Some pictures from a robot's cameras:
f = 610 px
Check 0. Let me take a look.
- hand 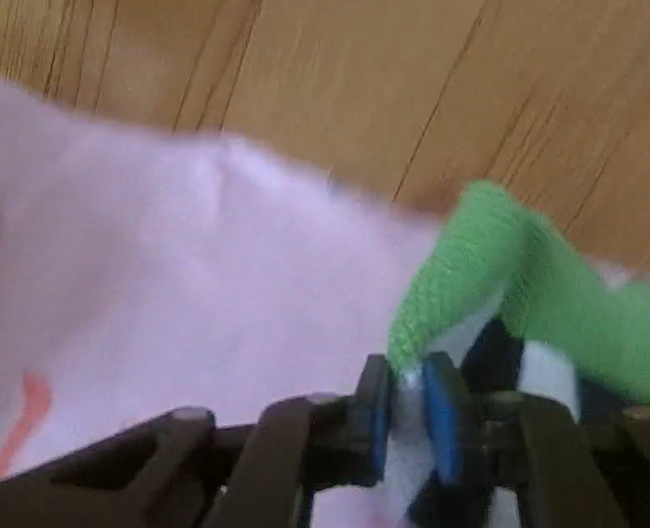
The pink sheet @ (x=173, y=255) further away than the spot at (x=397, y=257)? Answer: no
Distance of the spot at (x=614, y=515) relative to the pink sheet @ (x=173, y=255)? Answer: 17.2 centimeters
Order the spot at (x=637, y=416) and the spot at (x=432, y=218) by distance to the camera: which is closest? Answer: the spot at (x=637, y=416)
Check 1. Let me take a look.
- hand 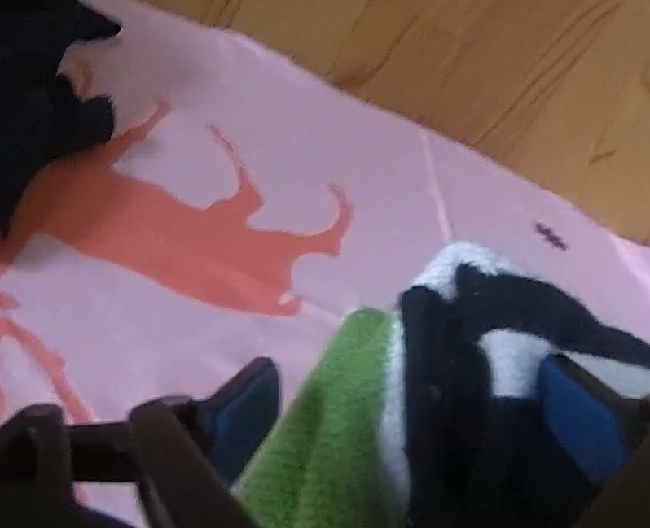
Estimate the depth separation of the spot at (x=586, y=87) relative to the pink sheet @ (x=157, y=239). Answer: 22.6 centimeters
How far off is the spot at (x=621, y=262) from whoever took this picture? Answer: 48.8 centimeters
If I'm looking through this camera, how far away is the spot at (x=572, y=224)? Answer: 49.7 centimeters
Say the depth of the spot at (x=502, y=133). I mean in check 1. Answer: 49.7 centimeters
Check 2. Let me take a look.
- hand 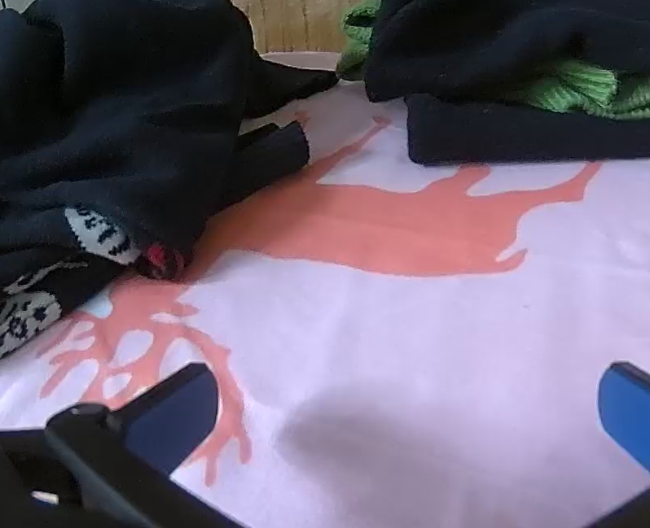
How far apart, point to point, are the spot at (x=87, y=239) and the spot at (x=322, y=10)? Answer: 31.2 centimeters
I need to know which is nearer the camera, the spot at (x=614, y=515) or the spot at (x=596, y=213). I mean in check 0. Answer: the spot at (x=614, y=515)
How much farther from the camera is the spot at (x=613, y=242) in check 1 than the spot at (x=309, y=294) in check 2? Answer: 31.1 centimeters
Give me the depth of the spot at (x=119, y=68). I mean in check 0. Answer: 25.6 centimeters
